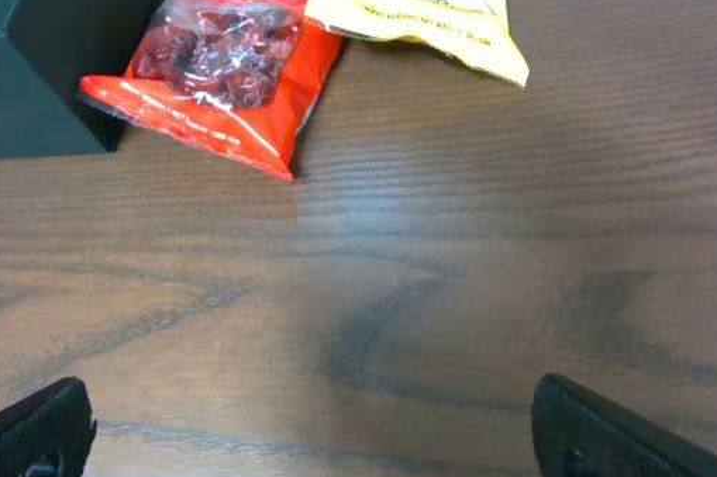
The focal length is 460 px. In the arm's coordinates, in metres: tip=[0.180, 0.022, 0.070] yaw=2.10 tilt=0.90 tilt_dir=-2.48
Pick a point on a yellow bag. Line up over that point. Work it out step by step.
Yellow bag: at (457, 21)
Going straight down, the gripper lands at: (342, 437)
Gap right in the picture: about 0.062 m
Gap up in the picture: about 0.175 m
Picture right, in the arm's axes = (cos(yaw), sin(yaw)) = (cos(2.10), sin(2.10)) = (-0.505, 0.863)
Picture up, in the arm's axes = (-sin(yaw), cos(yaw)) = (-0.863, -0.505)
Move = gap right * picture right + gap up * picture up = 0.062 * (-0.505, 0.863) + 0.175 * (-0.863, -0.505) = (-0.182, -0.035) m
Target = tip + move = (0.180, 0.022) + (-0.182, -0.035) = (-0.002, -0.013) m
Length of the move = sqrt((-0.182)^2 + (-0.035)^2) = 0.185 m
Lined up before the move (within 0.02 m)? 0.185 >= 0.02, so no
